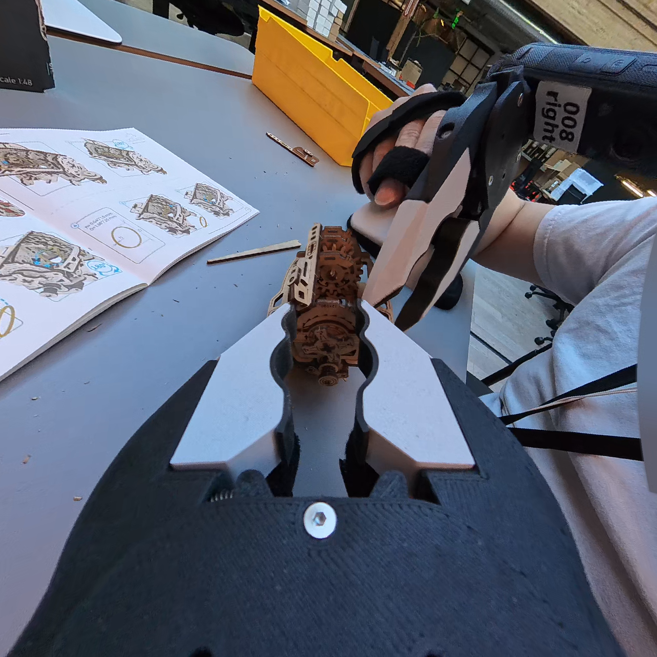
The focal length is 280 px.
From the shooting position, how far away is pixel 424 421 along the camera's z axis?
0.073 m

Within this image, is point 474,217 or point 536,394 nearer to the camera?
point 474,217

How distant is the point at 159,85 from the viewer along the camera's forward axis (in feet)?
1.149

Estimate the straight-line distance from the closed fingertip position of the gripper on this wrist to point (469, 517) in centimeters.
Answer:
11.5

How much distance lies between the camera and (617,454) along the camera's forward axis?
191mm

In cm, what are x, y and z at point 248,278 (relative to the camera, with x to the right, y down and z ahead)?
(-6.5, -4.1, 22.5)

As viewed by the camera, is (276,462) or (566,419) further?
(566,419)

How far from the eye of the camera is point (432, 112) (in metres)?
0.179

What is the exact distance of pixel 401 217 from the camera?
0.151 metres

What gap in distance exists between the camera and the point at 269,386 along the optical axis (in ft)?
0.274

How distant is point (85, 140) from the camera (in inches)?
8.83

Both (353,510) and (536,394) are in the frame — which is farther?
(536,394)

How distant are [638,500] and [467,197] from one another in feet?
0.732

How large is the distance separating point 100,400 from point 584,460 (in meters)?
0.315

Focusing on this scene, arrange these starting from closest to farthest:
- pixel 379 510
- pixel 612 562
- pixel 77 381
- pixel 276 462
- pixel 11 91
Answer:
pixel 379 510, pixel 276 462, pixel 77 381, pixel 612 562, pixel 11 91

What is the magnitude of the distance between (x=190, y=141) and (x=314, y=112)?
0.906ft

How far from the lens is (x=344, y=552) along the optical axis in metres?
0.046

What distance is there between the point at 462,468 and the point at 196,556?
5.5 cm

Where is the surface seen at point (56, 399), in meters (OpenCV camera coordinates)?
(-0.122, 0.032, 0.124)

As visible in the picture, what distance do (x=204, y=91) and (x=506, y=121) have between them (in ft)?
1.465

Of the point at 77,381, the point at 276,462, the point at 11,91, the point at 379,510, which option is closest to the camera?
the point at 379,510

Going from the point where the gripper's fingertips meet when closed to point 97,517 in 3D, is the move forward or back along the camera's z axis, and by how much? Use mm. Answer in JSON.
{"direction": "back", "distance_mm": 98}

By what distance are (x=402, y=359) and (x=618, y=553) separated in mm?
215

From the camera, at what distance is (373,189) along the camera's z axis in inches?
7.07

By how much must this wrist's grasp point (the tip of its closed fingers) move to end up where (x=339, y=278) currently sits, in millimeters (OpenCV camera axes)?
(7, -15, 12)

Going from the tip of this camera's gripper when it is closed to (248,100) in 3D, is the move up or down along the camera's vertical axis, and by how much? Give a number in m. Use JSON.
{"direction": "up", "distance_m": 0.377}

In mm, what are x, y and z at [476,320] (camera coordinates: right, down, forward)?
(1152, -65, 2151)
